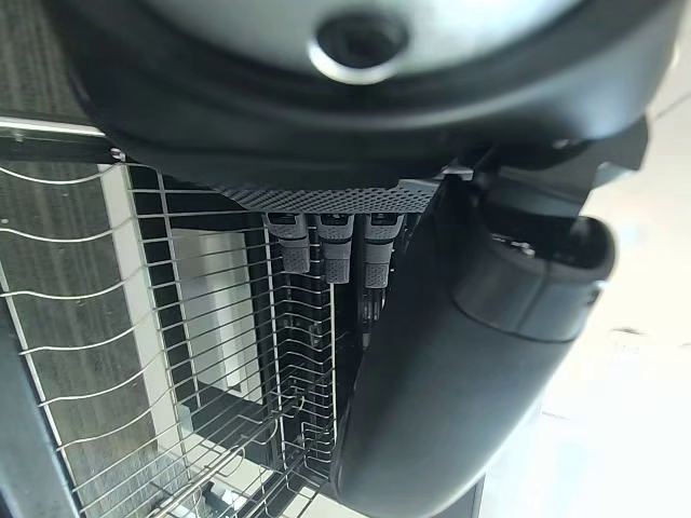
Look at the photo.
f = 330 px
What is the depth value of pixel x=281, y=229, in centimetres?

Its depth is about 14.9 cm.

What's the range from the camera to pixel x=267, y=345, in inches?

About 19.6 in.

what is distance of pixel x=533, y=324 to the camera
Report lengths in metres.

It's 0.048 m away.

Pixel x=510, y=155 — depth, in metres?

0.051 m or so.

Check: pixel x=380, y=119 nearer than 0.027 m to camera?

No

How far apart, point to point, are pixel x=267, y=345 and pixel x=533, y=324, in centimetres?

Just about 49.1 cm.

